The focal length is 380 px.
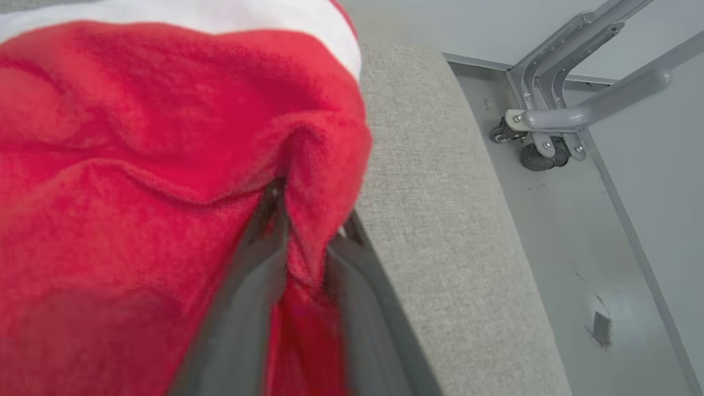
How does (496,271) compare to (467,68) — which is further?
(467,68)

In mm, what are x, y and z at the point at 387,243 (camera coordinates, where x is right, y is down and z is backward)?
(15, 20, -175)

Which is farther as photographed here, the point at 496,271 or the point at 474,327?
the point at 496,271

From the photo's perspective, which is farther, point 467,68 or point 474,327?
point 467,68

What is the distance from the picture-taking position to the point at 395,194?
18.9cm

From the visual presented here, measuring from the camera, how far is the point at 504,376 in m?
0.183

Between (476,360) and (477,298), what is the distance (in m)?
0.027

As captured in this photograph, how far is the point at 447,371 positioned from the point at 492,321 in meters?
0.037

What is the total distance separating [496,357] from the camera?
0.184 meters

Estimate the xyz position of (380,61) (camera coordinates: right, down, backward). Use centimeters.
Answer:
(1.7, -8.2, -22.4)

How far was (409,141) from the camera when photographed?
208 millimetres

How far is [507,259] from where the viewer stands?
212mm

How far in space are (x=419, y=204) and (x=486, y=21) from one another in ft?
2.050

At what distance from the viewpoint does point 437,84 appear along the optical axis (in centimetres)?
24.5

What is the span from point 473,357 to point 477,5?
2.084ft

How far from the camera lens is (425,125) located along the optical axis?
22.1cm

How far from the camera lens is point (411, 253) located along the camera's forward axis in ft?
0.593
